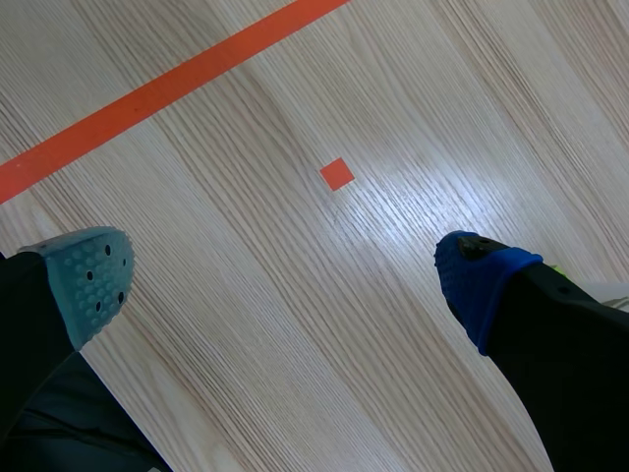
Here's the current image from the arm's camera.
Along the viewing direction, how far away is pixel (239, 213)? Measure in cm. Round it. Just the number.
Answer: 27
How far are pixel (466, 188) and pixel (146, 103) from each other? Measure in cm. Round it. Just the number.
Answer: 25
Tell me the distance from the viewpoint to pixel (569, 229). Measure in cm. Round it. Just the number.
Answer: 33
